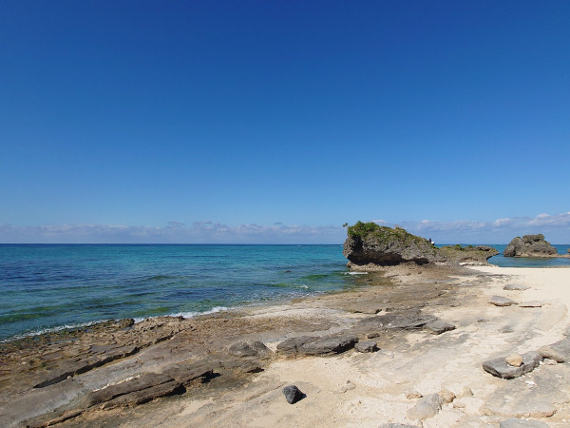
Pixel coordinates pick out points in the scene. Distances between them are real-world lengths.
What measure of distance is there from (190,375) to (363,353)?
4587 millimetres

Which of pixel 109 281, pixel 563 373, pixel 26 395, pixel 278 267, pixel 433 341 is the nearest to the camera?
pixel 563 373

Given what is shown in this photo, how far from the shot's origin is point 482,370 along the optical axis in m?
6.61

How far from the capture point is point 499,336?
886 cm

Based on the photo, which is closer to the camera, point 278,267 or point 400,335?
point 400,335

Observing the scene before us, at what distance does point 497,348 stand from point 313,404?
5.32m

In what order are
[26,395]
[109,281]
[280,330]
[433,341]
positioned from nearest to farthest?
[26,395]
[433,341]
[280,330]
[109,281]

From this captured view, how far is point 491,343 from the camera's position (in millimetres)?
8251

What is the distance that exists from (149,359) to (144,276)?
83.6 ft

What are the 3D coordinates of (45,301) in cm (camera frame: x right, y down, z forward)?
(-1380, 510, 1911)

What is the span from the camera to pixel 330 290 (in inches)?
899

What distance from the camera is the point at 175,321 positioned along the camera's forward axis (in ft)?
45.6

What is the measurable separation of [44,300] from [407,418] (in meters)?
21.6

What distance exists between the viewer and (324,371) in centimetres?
768

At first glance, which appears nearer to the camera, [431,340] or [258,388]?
[258,388]

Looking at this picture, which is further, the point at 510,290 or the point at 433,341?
the point at 510,290

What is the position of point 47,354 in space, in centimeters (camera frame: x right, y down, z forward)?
(-748, 447, 1043)

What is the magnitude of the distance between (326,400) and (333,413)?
1.60ft

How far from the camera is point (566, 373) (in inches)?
238

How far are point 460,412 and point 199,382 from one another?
5.49 meters

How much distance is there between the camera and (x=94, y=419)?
20.4 feet

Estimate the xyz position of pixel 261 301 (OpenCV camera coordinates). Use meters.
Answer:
(-1.31, 5.34, 18.95)

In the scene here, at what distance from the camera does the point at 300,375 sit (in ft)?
24.8
